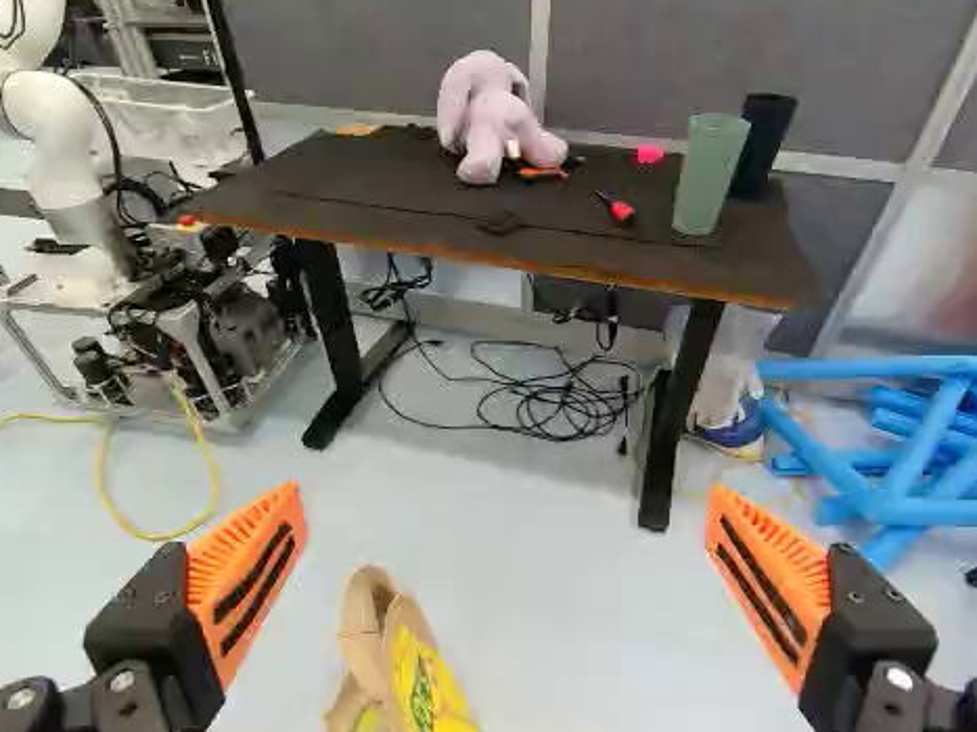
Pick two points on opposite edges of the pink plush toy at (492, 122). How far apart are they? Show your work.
Physical size ~ 20.0 cm
Edge pixels: (448, 149), (528, 101)
Size in the image = sqrt((528 - 448)**2 + (149 - 101)**2) = 93 px
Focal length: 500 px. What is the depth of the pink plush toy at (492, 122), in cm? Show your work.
Depth = focal length * physical size / size in the image = 500 * 20.0 / 93 = 107.5 cm
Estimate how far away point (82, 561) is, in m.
1.077
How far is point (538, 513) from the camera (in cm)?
118.9
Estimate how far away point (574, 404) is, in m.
1.467
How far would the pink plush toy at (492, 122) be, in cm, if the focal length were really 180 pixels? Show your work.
Depth = focal length * physical size / size in the image = 180 * 20.0 / 93 = 38.7 cm
